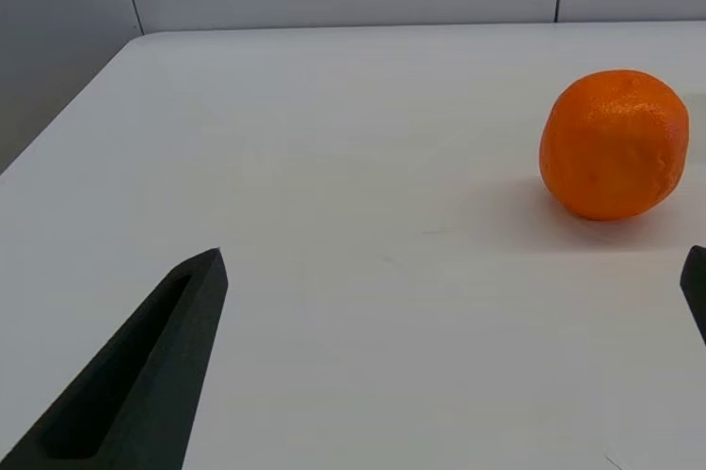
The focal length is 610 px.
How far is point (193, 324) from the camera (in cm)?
10.2
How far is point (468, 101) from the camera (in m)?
0.456
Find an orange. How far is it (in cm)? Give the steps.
Position in the image: (615, 144)
Opposite edges: (605, 221), (622, 69)
Size in the image = sqrt((622 - 605)^2 + (221 - 69)^2) = 153 px
Physical size: about 7.7 cm
Distance = focal length * physical size / size in the image = 610 * 7.7 / 153 = 30.7 cm
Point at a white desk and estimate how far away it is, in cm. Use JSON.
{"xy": [333, 339], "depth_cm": 27.4}
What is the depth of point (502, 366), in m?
0.260
